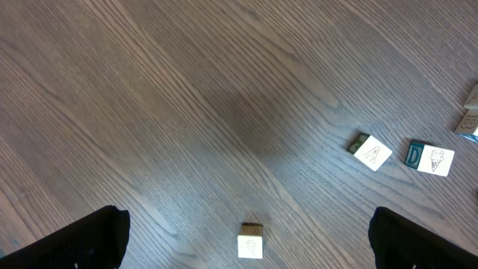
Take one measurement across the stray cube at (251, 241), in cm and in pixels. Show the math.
Physical span ≈ 3.0 cm
Endpoints: (237, 241), (261, 241)
Apparent span = 261 - 237 = 24 px
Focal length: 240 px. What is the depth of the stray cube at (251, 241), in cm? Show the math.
Depth = focal length × physical span / apparent span = 240 × 3.0 / 24 = 30.0 cm
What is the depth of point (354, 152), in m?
0.278
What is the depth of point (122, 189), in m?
0.354
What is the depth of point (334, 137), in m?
0.301
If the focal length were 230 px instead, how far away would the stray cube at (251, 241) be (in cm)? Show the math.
Depth = focal length × physical span / apparent span = 230 × 3.0 / 24 = 28.8 cm
